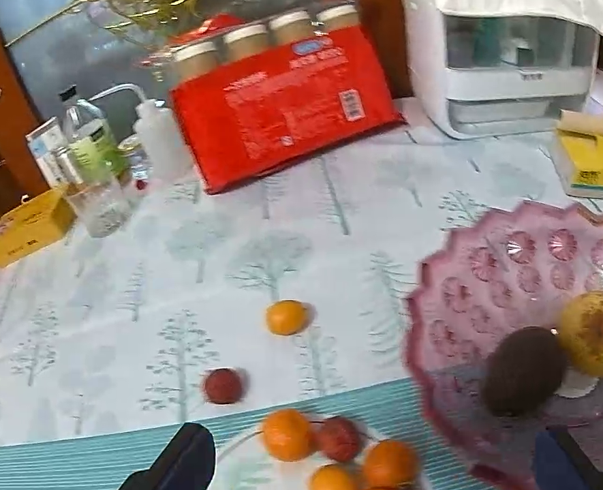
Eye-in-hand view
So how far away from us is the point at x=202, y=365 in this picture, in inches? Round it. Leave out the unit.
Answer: 15
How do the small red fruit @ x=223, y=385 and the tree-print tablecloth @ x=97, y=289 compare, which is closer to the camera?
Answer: small red fruit
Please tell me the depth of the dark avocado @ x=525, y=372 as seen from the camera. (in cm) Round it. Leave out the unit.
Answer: 24
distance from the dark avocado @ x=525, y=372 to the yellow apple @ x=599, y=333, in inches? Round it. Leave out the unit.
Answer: 3
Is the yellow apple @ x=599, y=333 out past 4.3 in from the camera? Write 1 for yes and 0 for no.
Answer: 1
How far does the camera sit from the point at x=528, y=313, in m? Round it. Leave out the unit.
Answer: 0.32
